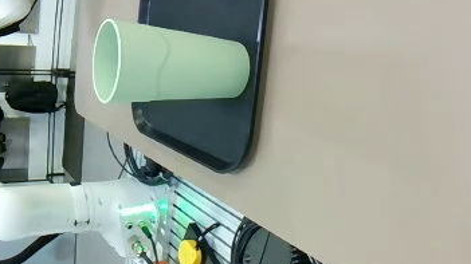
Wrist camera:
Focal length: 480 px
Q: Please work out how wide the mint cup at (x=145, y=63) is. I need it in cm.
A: 7.3
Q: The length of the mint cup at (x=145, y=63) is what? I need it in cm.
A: 17.3
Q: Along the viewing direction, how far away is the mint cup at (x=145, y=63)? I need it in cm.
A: 45.8
